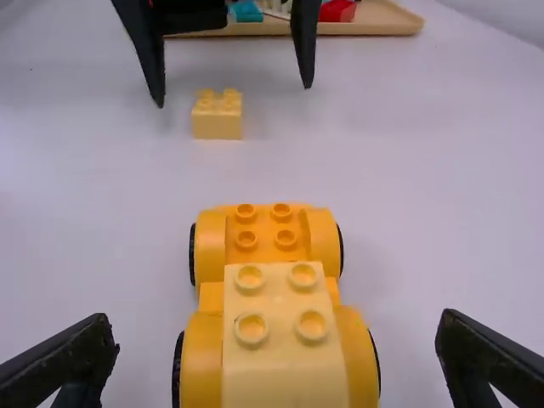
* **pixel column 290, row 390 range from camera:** 0.084 metres
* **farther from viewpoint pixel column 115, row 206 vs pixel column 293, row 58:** Pixel column 293, row 58
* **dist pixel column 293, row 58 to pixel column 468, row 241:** 0.263 metres
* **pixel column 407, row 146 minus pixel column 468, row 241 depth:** 0.064 metres
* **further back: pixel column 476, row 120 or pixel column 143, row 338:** Pixel column 476, row 120
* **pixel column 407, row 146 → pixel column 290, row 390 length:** 0.200 metres
